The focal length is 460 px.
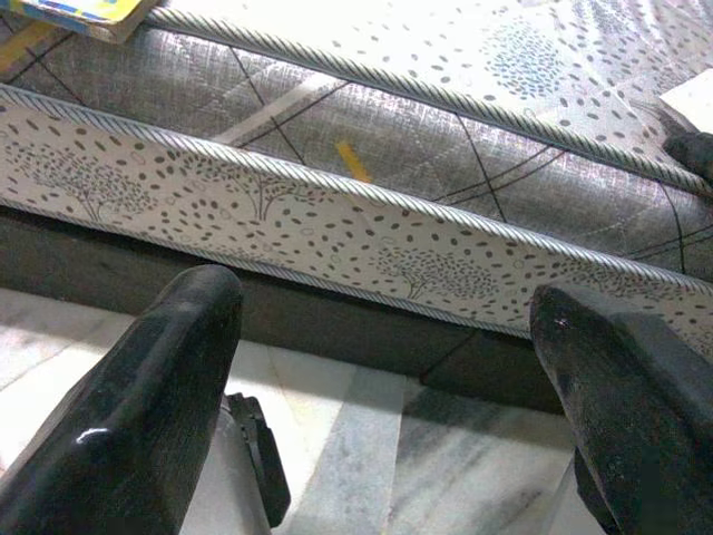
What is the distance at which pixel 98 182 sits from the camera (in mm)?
343

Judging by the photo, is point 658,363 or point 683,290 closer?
point 658,363

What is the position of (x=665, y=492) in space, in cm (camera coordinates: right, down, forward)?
(4.0, 3.0, 6.0)

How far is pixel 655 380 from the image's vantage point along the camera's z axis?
0.062 metres

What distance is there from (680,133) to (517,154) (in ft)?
0.428

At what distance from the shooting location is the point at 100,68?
26.7 cm

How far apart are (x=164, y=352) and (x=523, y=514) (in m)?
0.654

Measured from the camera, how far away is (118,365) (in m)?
0.062

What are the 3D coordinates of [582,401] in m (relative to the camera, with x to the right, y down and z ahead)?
(0.039, 0.023, 0.080)

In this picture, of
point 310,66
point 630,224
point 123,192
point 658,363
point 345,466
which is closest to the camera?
point 658,363

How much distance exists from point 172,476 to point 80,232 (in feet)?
1.389

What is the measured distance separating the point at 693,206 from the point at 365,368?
1.396 ft

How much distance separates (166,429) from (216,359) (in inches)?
0.74

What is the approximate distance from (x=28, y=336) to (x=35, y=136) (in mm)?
343

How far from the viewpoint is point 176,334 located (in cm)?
6.7

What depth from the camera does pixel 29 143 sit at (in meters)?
0.319

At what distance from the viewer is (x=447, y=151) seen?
28.7cm

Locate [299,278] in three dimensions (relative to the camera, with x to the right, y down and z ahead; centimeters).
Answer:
(-6.0, 0.8, 42.5)

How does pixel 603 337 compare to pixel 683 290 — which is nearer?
pixel 603 337

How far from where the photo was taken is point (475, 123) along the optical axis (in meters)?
0.283

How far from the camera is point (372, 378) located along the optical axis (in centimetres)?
61.9

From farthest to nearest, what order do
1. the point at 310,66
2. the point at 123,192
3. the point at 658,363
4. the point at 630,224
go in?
the point at 123,192, the point at 630,224, the point at 310,66, the point at 658,363

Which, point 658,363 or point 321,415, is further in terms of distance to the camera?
point 321,415
